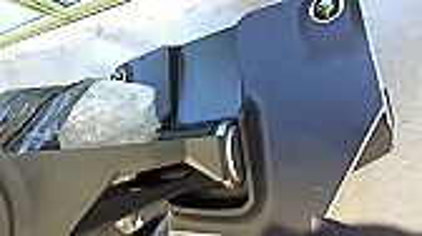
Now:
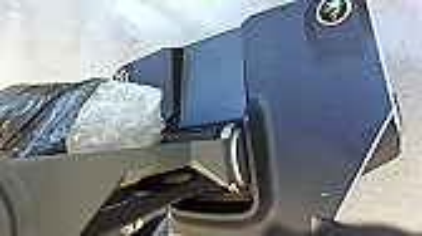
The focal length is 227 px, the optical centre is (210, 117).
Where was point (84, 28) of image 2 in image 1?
[68, 79]
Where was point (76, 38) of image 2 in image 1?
hidden
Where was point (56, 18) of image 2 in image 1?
[41, 77]
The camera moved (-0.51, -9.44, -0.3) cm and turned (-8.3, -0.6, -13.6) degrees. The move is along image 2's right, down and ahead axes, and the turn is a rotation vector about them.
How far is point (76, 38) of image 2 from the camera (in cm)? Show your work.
In image 1: hidden, so can't triangulate
Depth ≈ 126.4 cm
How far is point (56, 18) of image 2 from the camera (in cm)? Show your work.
In image 1: (41, 77)
Lens distortion: small
Corrected for the turn = (41, 77) rotated by (8.3, 0.6, 13.6) degrees = (55, 2)
Disparity in y = 2 - 18 = -16 px
Pixels from centre = 2 - 117 = -115 px
Depth = (focal length * move down - pixels from centre * move ahead) / disparity = (227 * (-9.44) - (-115) * (-0.3)) / (-16) = (-2142.88 - 34.5) / (-16) = -2177.38 / (-16) = 136.1 cm
